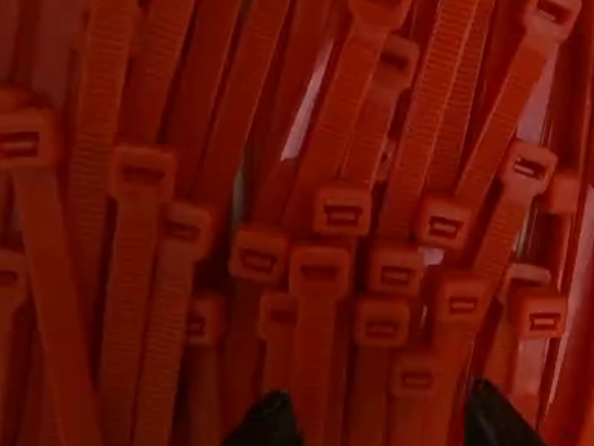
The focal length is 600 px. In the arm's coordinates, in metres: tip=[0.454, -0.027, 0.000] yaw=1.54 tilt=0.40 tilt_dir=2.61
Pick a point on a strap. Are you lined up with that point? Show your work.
Strap: pixel (20, 140)
Where the gripper would land: (371, 391)
Gap right in the image ~ -0.050 m
Gap up in the image ~ 0.043 m
Image right, in the arm's axes = (cos(yaw), sin(yaw)) = (cos(1.54), sin(1.54)) = (0.031, 1.000)
Image up, in the arm's axes = (-sin(yaw), cos(yaw)) = (-1.000, 0.031)
Move = gap right * image right + gap up * image up = -0.050 * (0.031, 1.000) + 0.043 * (-1.000, 0.031) = (-0.045, -0.049) m
New position = tip + move = (0.454, -0.027) + (-0.045, -0.049) = (0.409, -0.076) m
Distance to move = sqrt((-0.045)**2 + (-0.049)**2) = 0.067 m
Lined up (within 0.02 m)? 0.067 >= 0.02, so no
